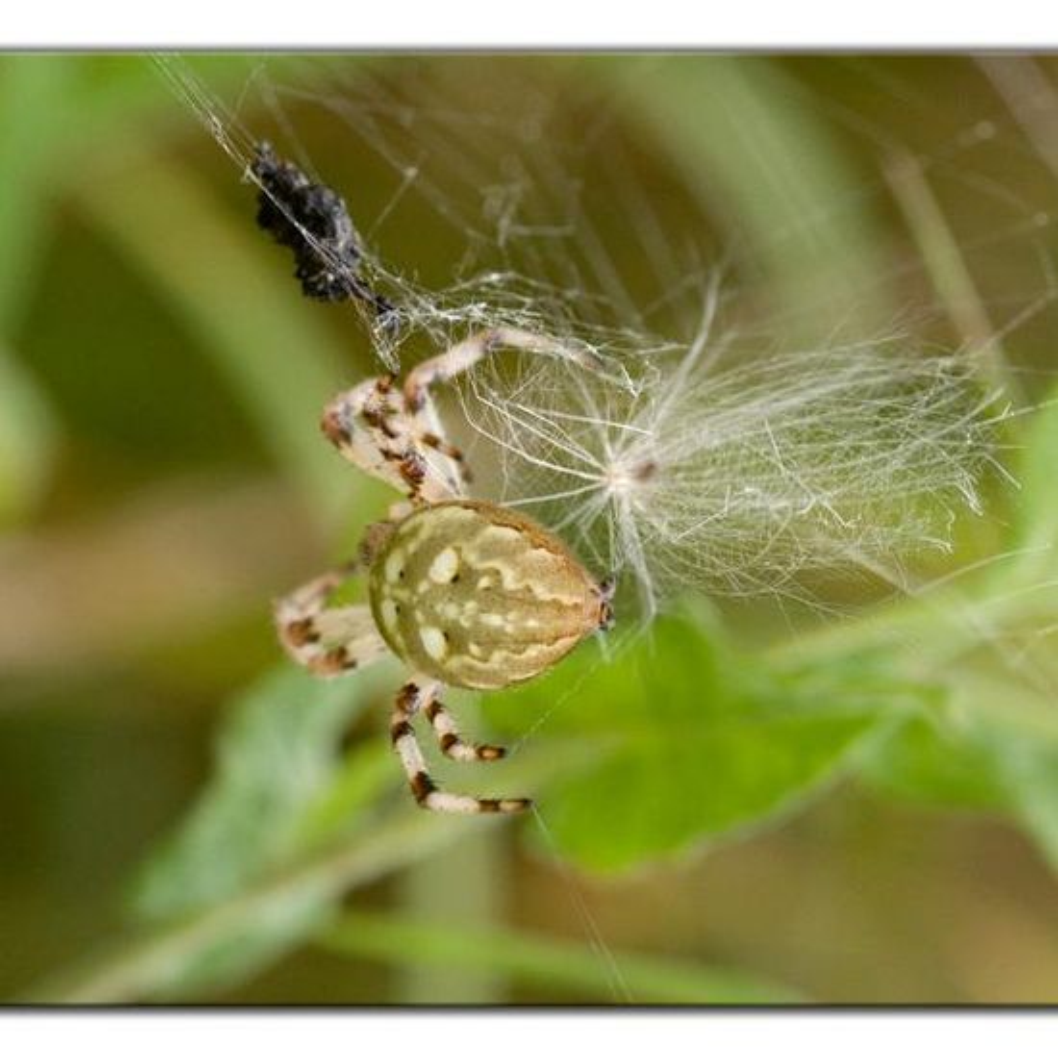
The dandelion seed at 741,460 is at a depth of 9.8 cm.
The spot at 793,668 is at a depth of 10.7 cm.
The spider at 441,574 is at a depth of 9.3 cm.
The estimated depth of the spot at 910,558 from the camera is 9.2 cm.
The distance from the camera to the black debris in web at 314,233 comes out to 9.2 cm.
